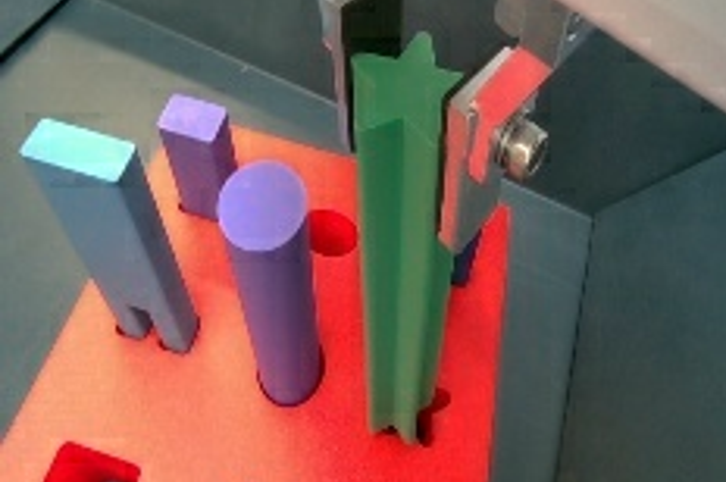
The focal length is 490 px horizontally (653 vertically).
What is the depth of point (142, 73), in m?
0.418
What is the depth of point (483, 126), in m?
0.109
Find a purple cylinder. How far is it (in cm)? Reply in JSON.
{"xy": [264, 208], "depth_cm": 17.7}
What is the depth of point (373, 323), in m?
0.188
